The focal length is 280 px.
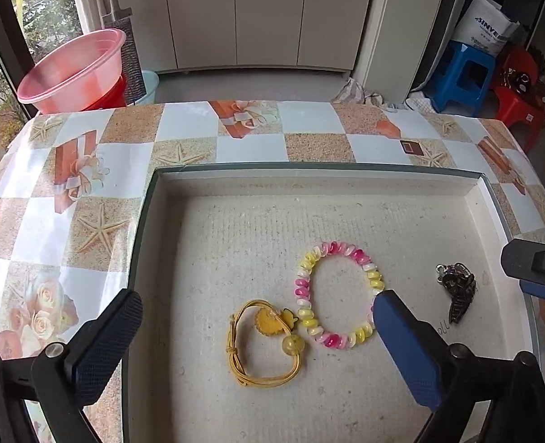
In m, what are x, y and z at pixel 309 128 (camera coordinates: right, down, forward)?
(0.038, -0.093, 0.267)

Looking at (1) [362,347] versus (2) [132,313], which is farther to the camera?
(1) [362,347]

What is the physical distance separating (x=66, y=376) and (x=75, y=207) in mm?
193

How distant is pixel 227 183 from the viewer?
203 millimetres

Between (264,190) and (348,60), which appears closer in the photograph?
(264,190)

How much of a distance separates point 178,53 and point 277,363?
1341mm

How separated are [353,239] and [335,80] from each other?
4.354 feet

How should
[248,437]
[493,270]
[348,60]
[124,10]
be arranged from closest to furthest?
[248,437], [493,270], [124,10], [348,60]

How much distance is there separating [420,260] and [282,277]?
4.35 inches

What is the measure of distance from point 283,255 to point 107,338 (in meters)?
0.135

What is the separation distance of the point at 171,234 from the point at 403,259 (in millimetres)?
176

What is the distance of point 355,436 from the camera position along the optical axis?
0.133 meters

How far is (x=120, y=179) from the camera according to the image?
22.0 cm

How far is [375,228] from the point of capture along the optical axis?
208 mm

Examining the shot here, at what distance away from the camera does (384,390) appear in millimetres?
148

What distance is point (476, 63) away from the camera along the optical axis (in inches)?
41.50

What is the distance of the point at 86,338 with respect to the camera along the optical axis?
68 mm

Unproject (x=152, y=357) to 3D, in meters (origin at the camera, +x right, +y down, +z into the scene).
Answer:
(-0.074, 0.087, 0.149)

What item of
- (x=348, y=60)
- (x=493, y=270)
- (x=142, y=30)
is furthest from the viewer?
(x=348, y=60)

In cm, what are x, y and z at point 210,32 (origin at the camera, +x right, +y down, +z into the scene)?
(-26.4, -83.6, 100.8)

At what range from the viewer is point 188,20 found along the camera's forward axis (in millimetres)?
933

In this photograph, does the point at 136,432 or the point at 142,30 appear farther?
the point at 142,30

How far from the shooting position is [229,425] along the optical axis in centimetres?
13.4
